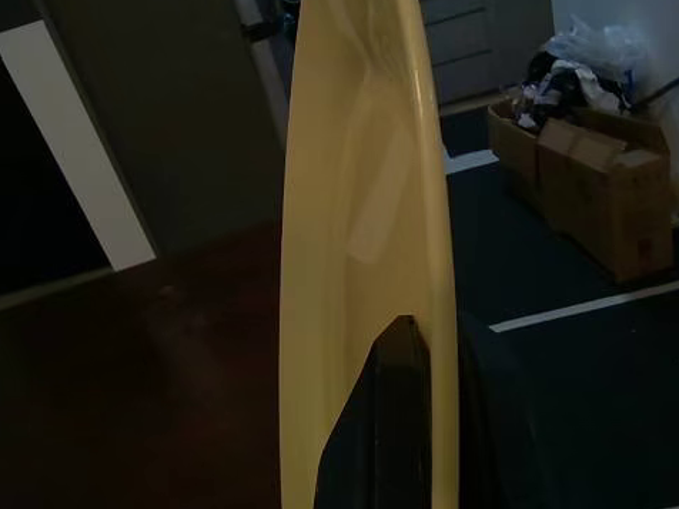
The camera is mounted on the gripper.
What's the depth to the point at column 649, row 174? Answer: 122.4 centimetres
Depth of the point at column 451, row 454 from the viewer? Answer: 6.8 centimetres
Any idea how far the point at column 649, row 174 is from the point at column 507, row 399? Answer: 133.5 centimetres
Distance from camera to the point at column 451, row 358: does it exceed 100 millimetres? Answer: no
